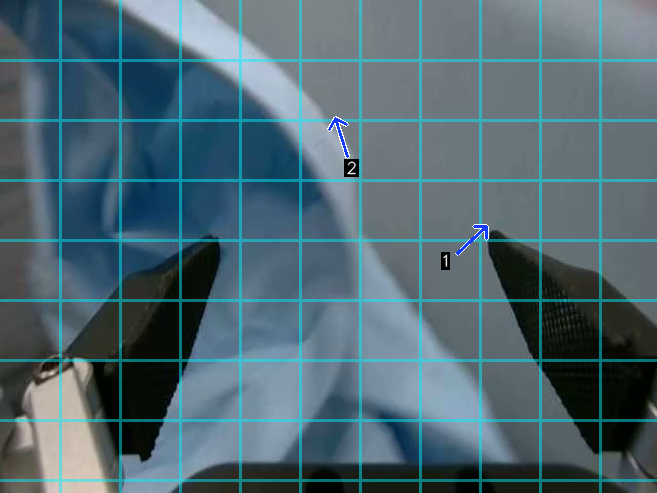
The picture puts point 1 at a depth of forty-three centimetres.
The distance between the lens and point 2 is sixty-one centimetres.
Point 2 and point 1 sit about thirty centimetres from each other.
